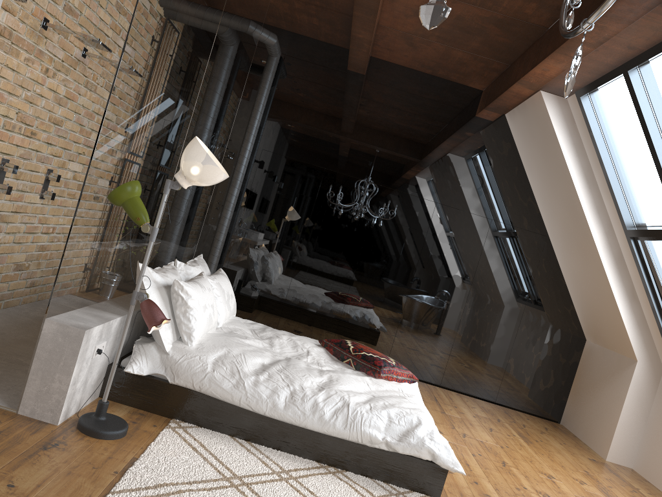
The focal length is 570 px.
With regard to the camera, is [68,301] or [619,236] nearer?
[68,301]

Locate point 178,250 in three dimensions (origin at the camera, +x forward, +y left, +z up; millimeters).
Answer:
(4978, 1328, -20)

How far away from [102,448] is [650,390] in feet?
16.3

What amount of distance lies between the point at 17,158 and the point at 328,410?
110 inches

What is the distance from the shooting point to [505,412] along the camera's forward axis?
20.5 ft

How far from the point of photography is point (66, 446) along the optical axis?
2666mm

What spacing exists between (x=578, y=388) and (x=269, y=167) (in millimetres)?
4266

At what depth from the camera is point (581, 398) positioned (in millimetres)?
6287

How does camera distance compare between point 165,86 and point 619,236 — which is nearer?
point 165,86

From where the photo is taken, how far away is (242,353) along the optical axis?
3.65 meters

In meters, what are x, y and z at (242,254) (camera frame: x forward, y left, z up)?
(6.54, 1.01, -0.06)

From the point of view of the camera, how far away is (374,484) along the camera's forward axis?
328cm

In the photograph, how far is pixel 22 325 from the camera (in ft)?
13.9

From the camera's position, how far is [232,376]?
133 inches

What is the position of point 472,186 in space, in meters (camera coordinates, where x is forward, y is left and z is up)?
(6.52, -1.61, 0.71)

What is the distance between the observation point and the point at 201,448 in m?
3.06

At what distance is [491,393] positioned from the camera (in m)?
6.58

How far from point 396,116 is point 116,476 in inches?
196

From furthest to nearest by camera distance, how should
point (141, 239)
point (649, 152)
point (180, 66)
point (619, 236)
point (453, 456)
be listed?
point (619, 236)
point (649, 152)
point (141, 239)
point (180, 66)
point (453, 456)

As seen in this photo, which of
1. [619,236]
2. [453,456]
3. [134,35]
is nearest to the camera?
[134,35]

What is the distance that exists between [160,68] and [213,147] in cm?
181

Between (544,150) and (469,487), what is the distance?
3.53m

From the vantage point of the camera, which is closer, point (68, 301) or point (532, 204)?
point (68, 301)
